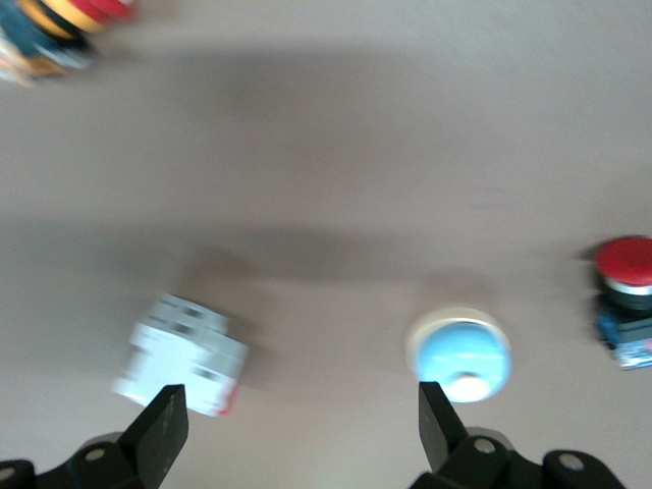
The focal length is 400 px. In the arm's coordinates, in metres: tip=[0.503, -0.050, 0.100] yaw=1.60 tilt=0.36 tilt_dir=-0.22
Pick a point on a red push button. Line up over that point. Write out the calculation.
Red push button: pixel (623, 295)
Spot straight below the gripper: (324, 266)
Offset right in the image ≈ 0.175 m
Offset up in the image ≈ -0.001 m
Image right, in the arm's axes = (cos(yaw), sin(yaw)) = (cos(1.60), sin(1.60)) = (-0.029, 1.000)
Image up, in the arm's axes = (-sin(yaw), cos(yaw)) = (-1.000, -0.029)
Move = offset right × image right + offset up × image up = 0.175 × (-0.029, 1.000) + (-0.001) × (-1.000, -0.029) = (-0.004, 0.175) m
Target = tip + move = (0.503, -0.050) + (-0.004, 0.175) = (0.499, 0.125) m
Length of the move = √((-0.004)² + 0.175²) = 0.175 m
Lined up before the move (within 0.02 m)? 0.175 ≥ 0.02, so no
